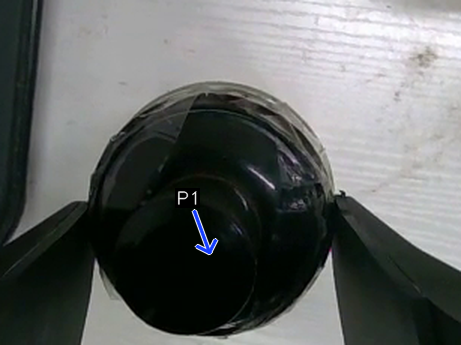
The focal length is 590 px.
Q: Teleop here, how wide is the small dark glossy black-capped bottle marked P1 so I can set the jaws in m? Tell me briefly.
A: About 0.056 metres, judging by the image.
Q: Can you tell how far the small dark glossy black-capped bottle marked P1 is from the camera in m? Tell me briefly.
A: I'd estimate 0.108 metres.
